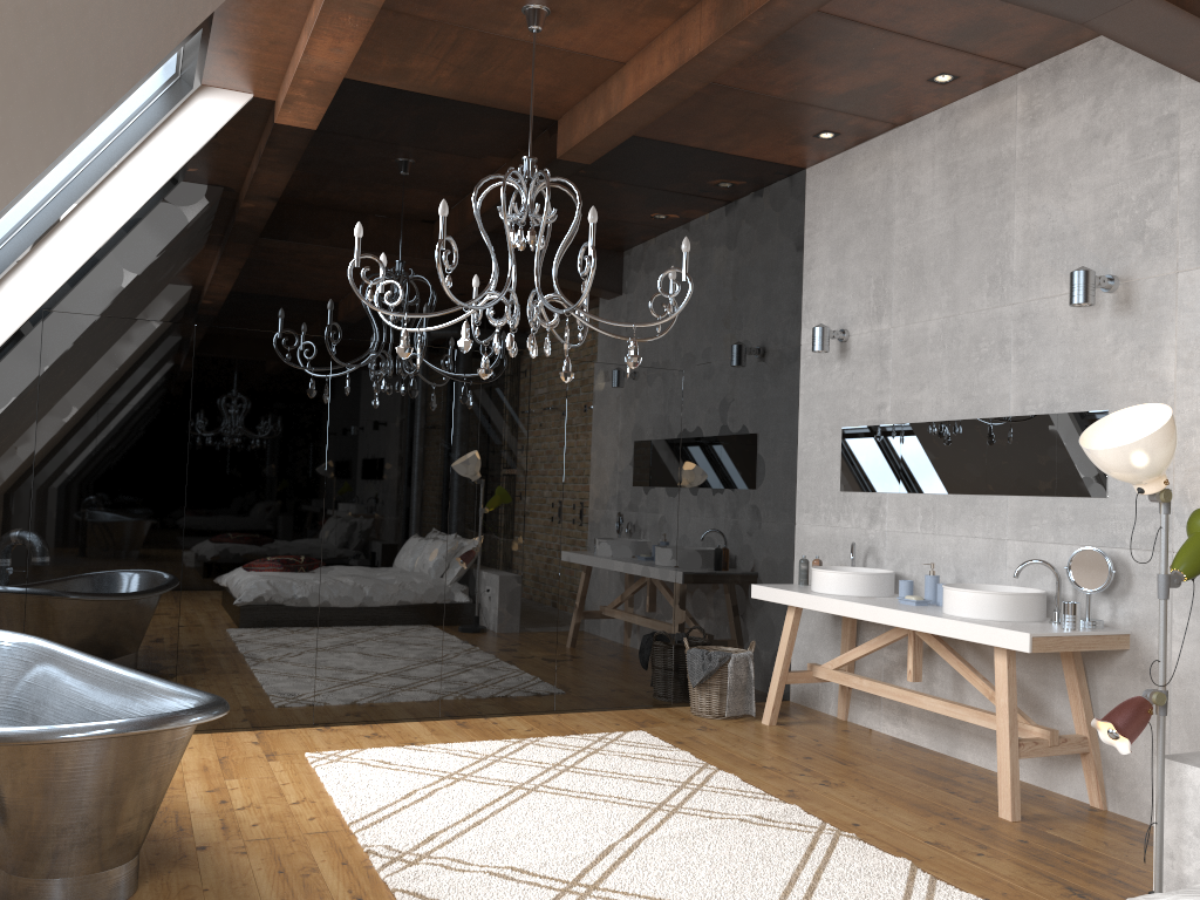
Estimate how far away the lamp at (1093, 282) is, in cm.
444.2
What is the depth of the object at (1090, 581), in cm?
438.5
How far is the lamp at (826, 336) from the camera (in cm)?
611.8
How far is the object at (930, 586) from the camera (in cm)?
516.7
